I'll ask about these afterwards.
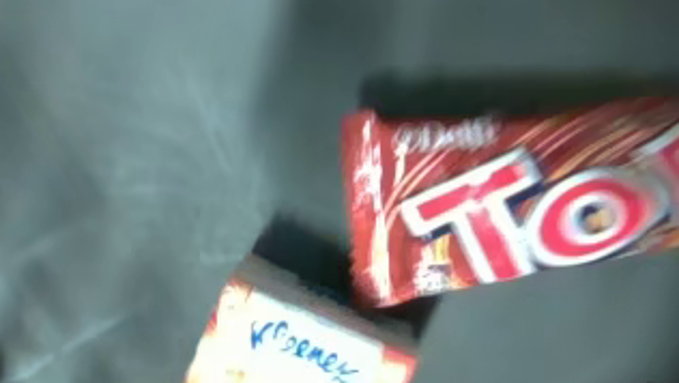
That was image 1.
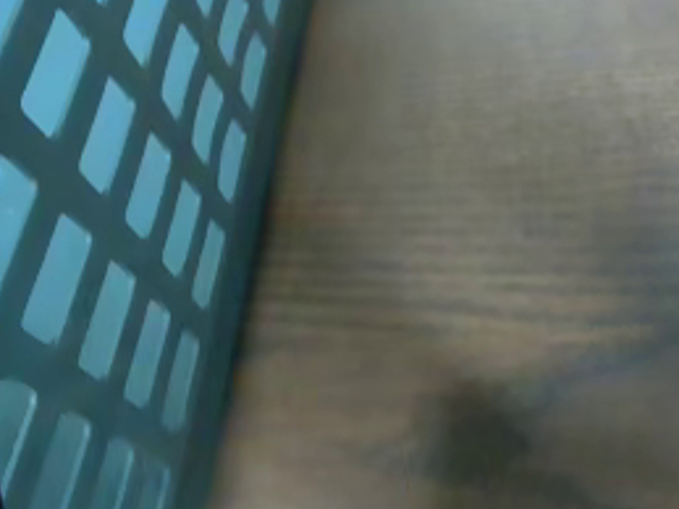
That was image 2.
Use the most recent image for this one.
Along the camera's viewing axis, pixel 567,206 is 28 centimeters out.
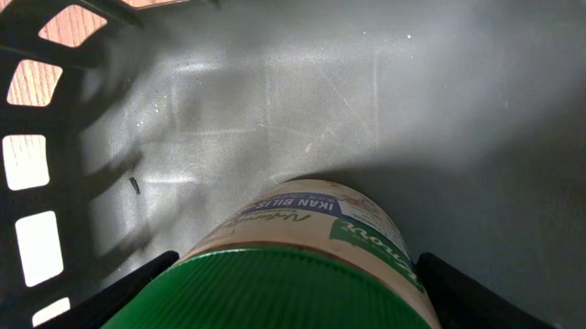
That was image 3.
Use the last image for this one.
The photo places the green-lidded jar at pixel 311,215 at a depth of 8 centimeters.
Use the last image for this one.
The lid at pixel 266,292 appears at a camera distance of 6 centimeters.
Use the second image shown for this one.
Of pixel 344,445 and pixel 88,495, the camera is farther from pixel 344,445.
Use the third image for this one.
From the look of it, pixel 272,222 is 8 centimeters from the camera.
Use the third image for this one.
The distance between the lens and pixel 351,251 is 7 centimeters.
